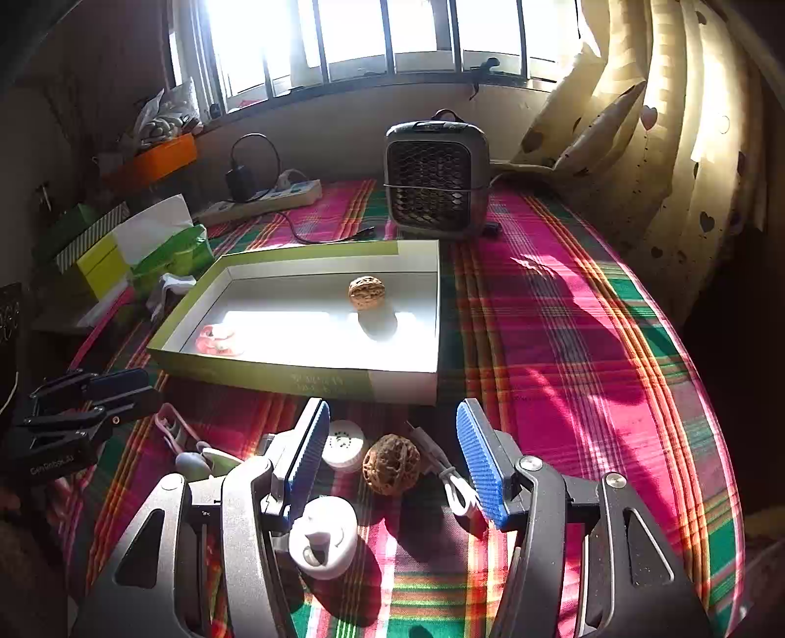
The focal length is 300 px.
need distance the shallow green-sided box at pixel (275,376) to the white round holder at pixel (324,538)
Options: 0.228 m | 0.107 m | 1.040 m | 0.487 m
0.107 m
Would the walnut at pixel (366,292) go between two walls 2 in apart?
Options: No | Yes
Yes
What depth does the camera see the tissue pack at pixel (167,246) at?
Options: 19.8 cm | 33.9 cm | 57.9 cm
33.9 cm
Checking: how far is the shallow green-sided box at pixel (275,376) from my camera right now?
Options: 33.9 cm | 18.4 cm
18.4 cm
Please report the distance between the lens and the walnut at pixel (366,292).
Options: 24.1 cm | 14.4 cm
24.1 cm
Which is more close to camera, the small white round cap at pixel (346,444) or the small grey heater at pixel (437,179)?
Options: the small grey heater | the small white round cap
the small white round cap
